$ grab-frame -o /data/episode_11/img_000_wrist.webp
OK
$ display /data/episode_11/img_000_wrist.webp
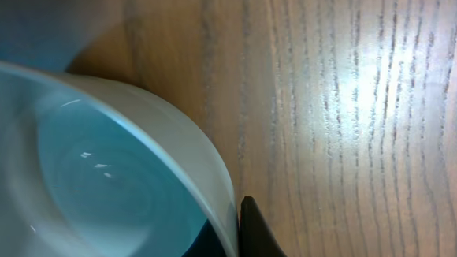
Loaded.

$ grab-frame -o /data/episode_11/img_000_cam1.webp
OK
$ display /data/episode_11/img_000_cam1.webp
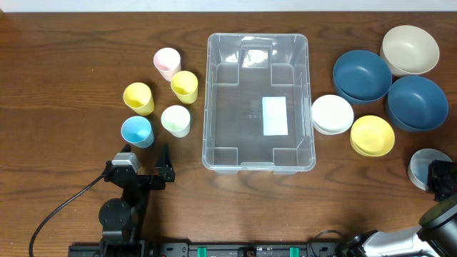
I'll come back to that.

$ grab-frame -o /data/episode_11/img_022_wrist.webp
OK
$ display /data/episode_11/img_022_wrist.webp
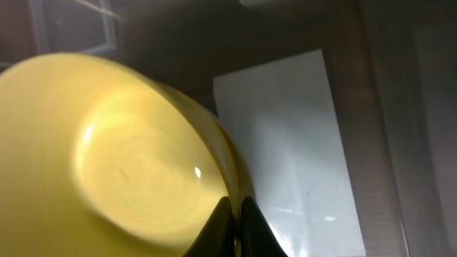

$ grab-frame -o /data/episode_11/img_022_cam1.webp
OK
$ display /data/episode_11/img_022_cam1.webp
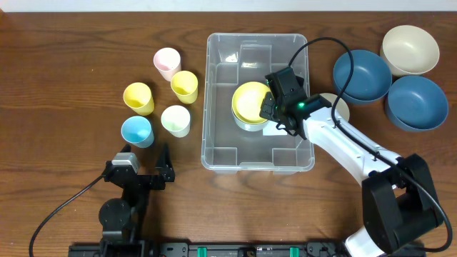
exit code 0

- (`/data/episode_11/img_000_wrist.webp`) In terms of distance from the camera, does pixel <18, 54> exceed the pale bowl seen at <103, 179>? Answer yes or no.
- No
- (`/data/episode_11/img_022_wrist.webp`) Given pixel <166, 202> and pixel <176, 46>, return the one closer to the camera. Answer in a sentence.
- Of pixel <166, 202> and pixel <176, 46>, the lower depth value goes to pixel <166, 202>.
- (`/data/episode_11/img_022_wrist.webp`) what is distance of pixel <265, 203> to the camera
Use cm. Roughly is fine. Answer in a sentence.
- The estimated depth of pixel <265, 203> from the camera is 16 centimetres.
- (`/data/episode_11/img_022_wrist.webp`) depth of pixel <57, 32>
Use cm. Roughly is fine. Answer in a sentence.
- The distance from the camera to pixel <57, 32> is 21 centimetres.
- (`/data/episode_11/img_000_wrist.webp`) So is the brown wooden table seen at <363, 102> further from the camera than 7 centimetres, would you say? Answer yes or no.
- Yes
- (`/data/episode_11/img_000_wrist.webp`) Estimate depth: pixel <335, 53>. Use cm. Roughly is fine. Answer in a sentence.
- The estimated depth of pixel <335, 53> from the camera is 10 centimetres.
